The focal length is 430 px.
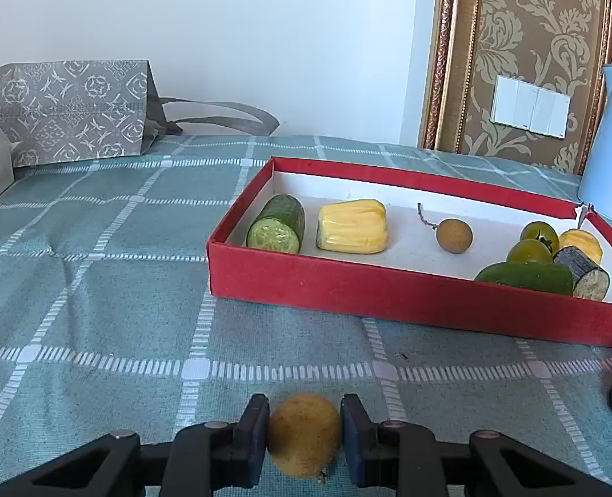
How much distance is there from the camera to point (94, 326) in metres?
0.204

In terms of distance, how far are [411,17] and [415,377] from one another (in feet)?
2.374

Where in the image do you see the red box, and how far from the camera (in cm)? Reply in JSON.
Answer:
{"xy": [423, 299], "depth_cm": 21.7}

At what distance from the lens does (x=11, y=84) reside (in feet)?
1.316

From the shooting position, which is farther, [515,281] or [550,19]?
[550,19]

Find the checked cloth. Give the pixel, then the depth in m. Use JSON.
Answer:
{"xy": [79, 294], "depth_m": 0.227}

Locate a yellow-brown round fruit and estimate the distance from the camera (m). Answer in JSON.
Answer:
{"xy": [303, 443], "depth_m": 0.119}

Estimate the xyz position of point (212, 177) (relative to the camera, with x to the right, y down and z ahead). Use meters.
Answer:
(-0.095, -0.074, 0.428)

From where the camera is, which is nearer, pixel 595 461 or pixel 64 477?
pixel 64 477

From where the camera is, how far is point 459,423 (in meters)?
0.167

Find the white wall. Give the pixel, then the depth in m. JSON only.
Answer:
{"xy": [194, 8], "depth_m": 0.661}

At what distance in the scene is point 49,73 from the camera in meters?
0.409

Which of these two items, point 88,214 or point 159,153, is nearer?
point 88,214

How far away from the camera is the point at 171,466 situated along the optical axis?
75mm

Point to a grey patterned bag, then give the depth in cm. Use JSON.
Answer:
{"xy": [51, 108], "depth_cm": 42.7}

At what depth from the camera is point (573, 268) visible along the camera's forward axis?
0.251 meters

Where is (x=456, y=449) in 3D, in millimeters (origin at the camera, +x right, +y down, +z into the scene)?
(36, 46, 88)

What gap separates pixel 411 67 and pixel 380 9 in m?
0.124

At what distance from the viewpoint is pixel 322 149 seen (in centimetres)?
55.1

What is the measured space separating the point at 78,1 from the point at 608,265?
0.891 meters

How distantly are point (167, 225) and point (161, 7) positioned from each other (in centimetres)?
55.8

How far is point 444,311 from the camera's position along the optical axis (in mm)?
219

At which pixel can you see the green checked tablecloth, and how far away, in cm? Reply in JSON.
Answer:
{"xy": [51, 288], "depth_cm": 23.1}
